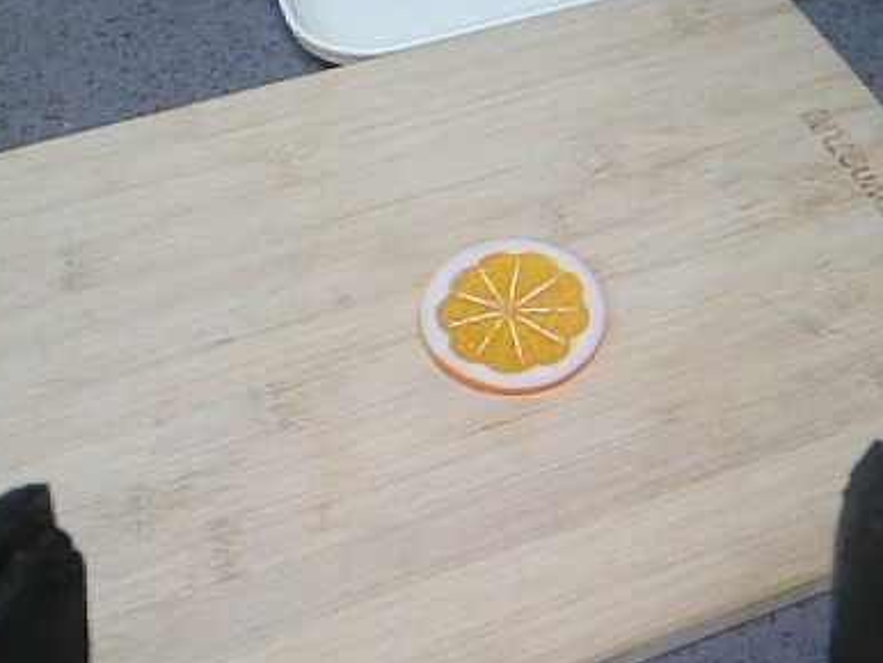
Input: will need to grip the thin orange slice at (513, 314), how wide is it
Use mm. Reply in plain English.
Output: The breadth of the thin orange slice at (513, 314) is about 56 mm.
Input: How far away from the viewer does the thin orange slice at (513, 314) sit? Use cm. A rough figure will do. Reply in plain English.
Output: Seen from the camera, the thin orange slice at (513, 314) lies at a depth of 34 cm.
